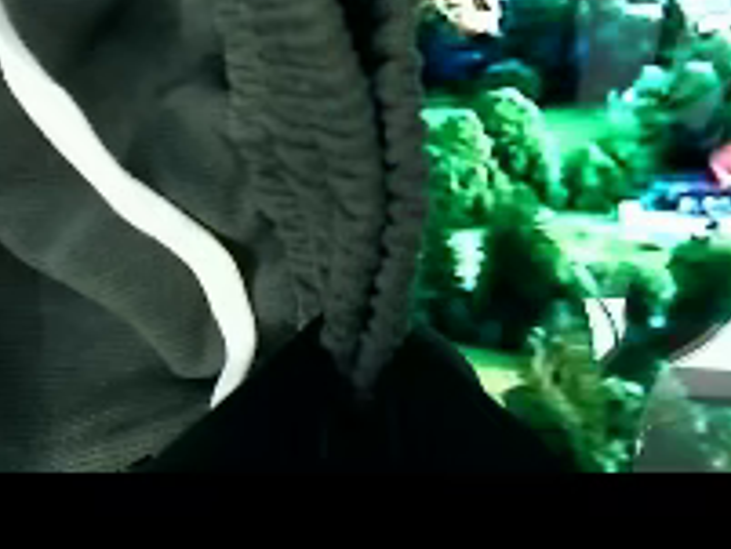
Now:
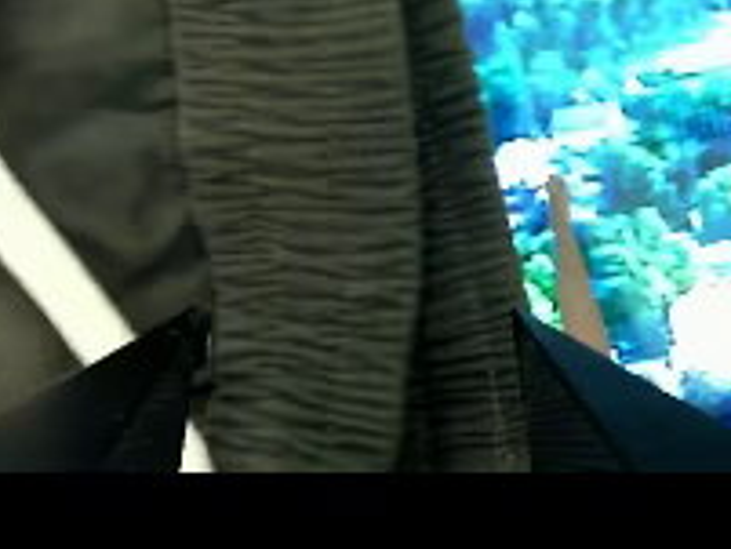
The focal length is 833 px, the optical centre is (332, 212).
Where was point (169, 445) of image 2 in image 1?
on the gripper
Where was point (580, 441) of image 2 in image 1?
on the gripper
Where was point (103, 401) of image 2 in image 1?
on the gripper
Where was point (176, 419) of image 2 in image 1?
on the gripper
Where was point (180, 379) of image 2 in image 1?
on the gripper
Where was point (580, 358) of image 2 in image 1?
on the gripper
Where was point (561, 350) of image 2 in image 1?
on the gripper
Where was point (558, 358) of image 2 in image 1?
on the gripper
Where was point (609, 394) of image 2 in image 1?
on the gripper
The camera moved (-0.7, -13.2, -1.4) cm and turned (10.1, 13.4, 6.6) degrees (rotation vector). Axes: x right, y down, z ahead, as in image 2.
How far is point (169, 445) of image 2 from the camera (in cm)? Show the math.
In image 1: it moves with the camera, so can't triangulate
Estimated depth ≈ 14.5 cm
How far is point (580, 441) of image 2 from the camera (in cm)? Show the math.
In image 1: it moves with the camera, so can't triangulate
Estimated depth ≈ 12.9 cm
